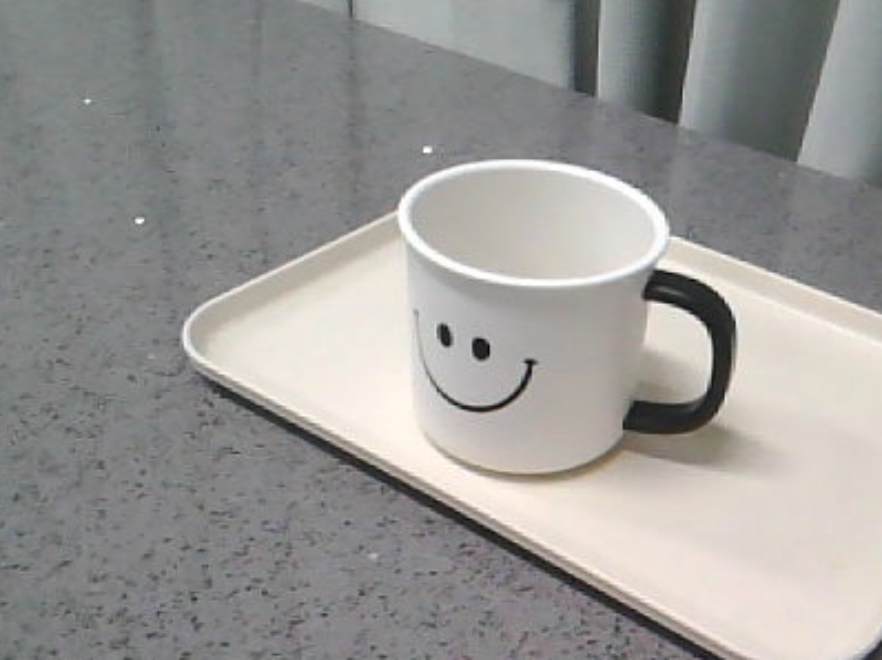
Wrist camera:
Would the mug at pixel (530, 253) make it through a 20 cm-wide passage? Yep.
